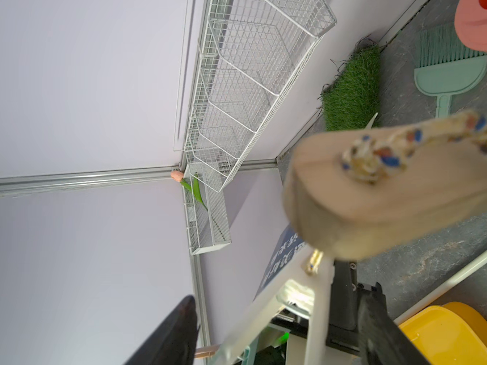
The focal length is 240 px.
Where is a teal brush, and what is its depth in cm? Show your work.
Position in the image: (450, 67)
Opposite edges: (417, 44), (467, 90)
Size in the image = sqrt((467 - 417)^2 + (90 - 44)^2) = 68 px
Physical size: about 12.8 cm
Depth = focal length * physical size / size in the image = 240 * 12.8 / 68 = 45.2 cm
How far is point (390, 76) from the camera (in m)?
0.536
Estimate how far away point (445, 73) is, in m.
0.434
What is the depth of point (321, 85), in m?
0.641
